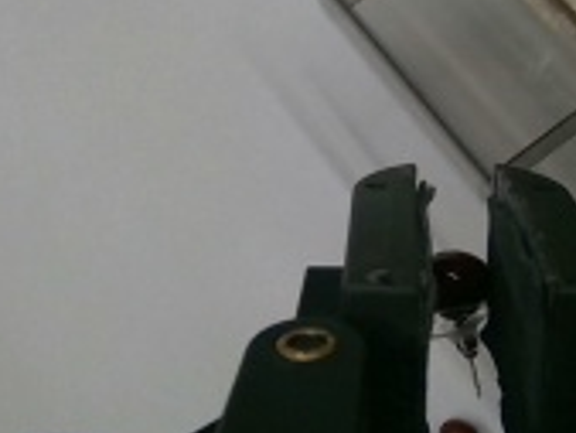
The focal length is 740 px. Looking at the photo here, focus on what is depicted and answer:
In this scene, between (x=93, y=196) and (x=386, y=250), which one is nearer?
(x=386, y=250)

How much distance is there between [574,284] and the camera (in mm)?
72

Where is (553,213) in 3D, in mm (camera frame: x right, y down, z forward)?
(32, 0, 87)

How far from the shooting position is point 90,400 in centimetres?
23.8

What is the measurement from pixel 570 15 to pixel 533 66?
2.3cm

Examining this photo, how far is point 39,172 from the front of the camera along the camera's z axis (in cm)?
26.6

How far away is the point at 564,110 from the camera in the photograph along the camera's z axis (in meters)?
0.23

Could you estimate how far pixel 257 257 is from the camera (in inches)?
9.37

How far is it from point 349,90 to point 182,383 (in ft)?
0.35

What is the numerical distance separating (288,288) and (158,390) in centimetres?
4.9

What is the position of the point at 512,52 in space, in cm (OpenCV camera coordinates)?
(7.4, -5.4, 23.6)

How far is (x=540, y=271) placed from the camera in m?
0.08

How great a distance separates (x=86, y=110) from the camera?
0.880 feet

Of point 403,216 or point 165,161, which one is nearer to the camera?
point 403,216

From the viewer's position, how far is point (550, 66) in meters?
0.23

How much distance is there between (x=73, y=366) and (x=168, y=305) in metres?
0.04

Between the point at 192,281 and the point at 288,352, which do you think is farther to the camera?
the point at 192,281

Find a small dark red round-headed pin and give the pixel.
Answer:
(465, 274)
